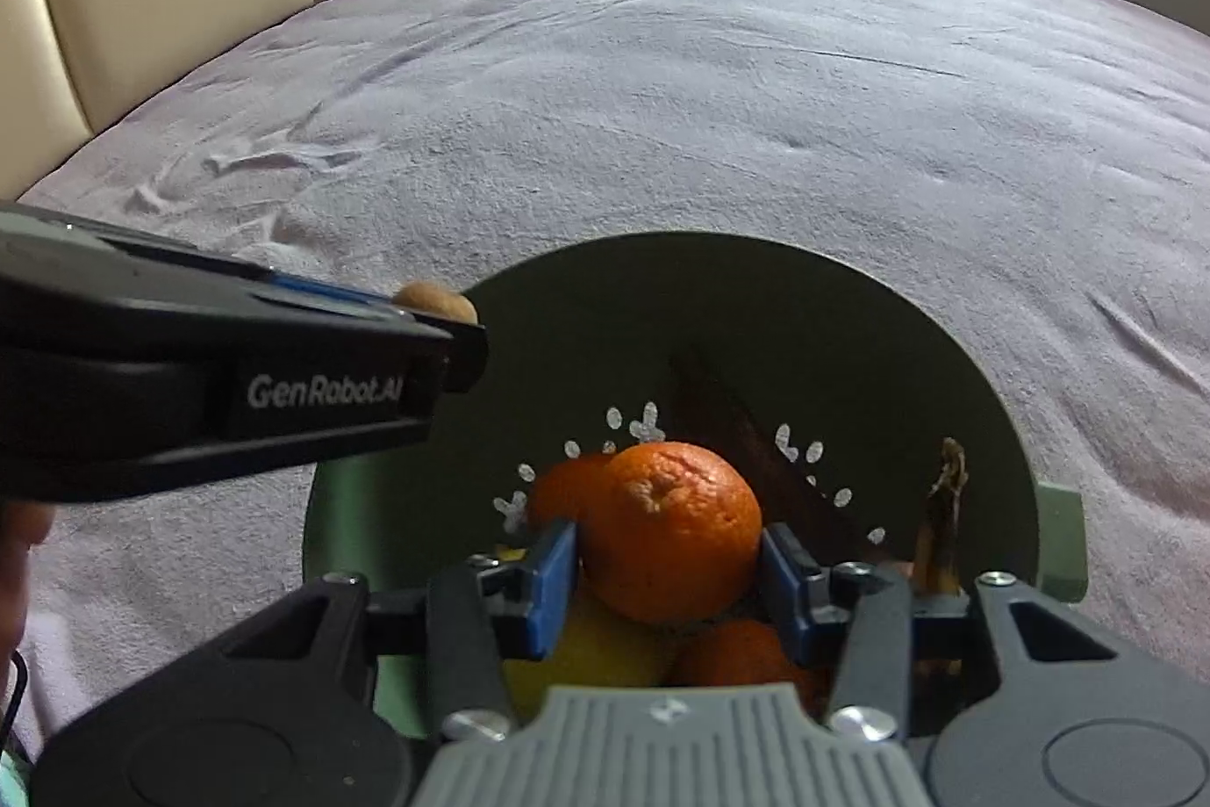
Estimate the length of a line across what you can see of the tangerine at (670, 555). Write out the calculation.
Real size ≈ 3.8 cm
Edge pixels: (670, 442), (670, 622)
Size in pixels = 622 − 442 = 180 px
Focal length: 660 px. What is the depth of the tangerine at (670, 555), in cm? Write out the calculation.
Depth = focal length × real size / size in pixels = 660 × 3.8 / 180 = 13.9 cm
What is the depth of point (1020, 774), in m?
0.047
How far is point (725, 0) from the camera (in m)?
0.698
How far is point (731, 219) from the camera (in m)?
0.367
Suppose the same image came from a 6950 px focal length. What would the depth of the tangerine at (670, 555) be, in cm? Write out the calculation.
Depth = focal length × real size / size in pixels = 6950 × 3.8 / 180 = 146.7 cm
